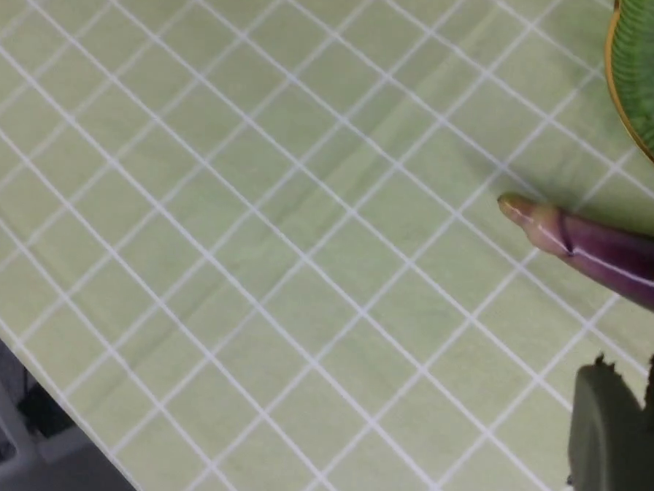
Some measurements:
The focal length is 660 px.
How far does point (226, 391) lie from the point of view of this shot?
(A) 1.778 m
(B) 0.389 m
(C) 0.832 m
(B)
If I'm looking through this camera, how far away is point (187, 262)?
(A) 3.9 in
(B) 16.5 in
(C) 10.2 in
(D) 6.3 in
(B)
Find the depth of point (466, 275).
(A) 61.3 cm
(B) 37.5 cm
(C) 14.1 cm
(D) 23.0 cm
(B)
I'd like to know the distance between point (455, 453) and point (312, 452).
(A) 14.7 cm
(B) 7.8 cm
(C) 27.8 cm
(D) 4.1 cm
(B)
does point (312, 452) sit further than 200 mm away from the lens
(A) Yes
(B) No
(A)
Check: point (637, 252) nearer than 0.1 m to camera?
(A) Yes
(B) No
(B)
